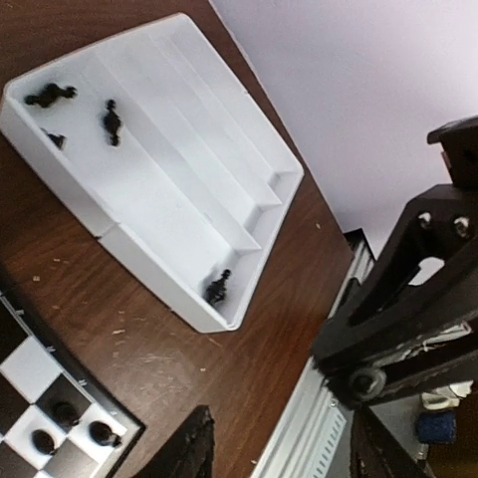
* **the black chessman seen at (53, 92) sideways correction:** 19 cm to the left
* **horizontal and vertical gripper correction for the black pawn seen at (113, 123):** 15 cm to the left / 8 cm up
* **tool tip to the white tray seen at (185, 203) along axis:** 25 cm
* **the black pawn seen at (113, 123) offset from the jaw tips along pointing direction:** 22 cm
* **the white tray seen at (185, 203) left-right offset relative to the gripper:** 10 cm to the left
